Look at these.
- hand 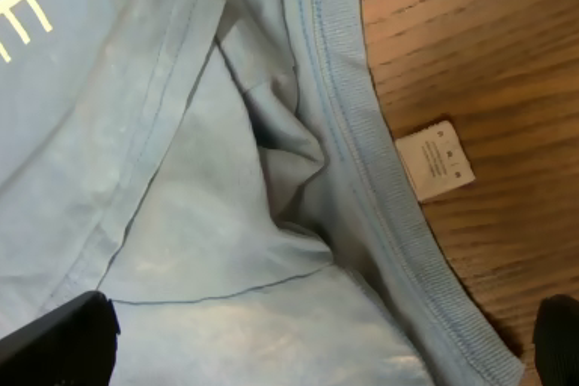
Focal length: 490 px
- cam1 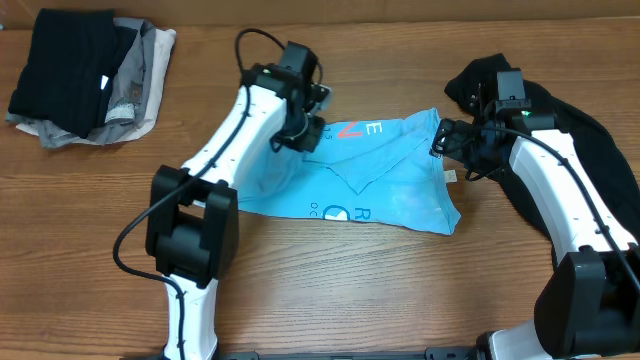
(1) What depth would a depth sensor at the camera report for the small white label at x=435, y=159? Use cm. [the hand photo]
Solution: Its depth is about 19.5 centimeters.
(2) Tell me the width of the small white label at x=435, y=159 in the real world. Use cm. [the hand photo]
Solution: The small white label at x=435, y=159: about 2.4 centimeters.
